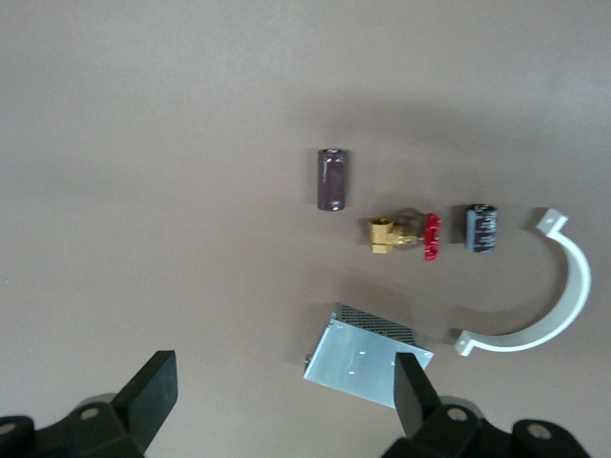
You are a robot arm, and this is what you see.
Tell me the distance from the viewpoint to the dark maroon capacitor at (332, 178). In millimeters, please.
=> Maybe 379 mm.
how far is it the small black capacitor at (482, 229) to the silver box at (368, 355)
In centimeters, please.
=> Somewhere around 19.4 cm.
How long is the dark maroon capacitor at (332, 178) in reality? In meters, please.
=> close to 0.064 m
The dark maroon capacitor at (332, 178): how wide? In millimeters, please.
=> I'd say 32 mm.
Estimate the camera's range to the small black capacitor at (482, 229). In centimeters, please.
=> That's 38.6 cm.
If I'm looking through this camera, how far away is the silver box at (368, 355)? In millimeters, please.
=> Around 441 mm.
